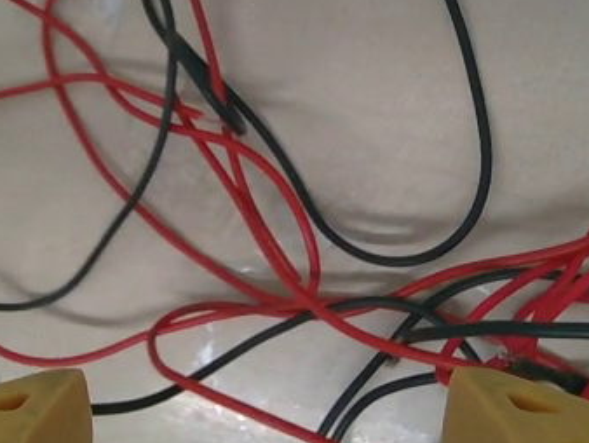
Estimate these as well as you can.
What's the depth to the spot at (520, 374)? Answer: 20.6 cm
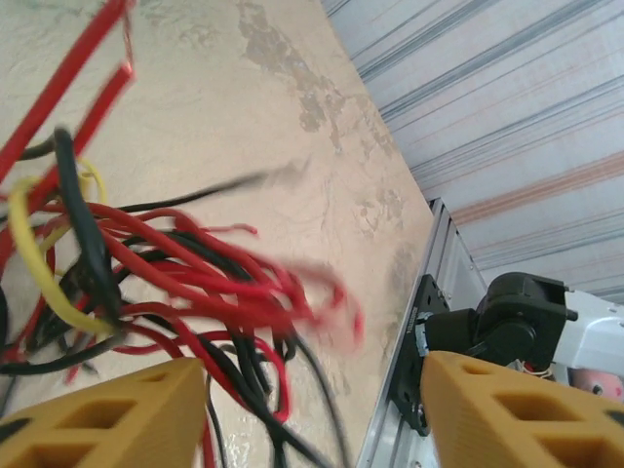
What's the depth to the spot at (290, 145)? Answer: 36.6 cm
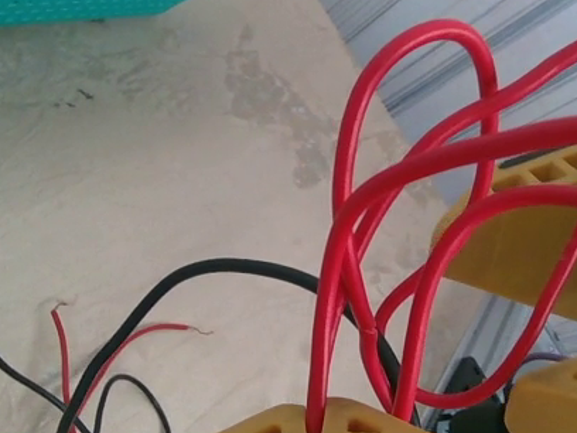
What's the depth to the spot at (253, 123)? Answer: 49.7 cm
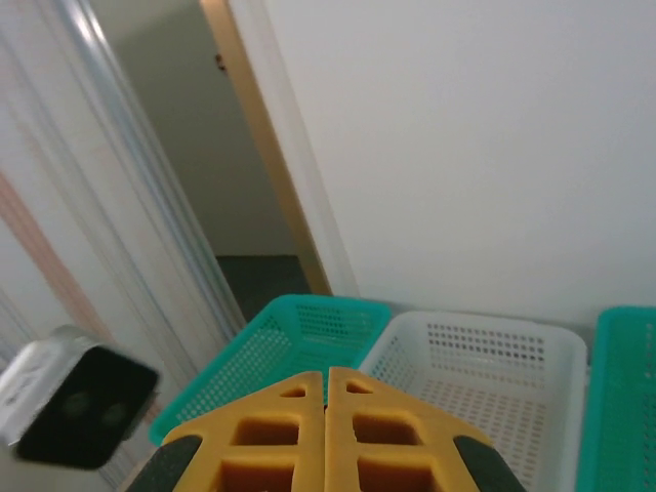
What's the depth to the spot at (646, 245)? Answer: 50.4 cm
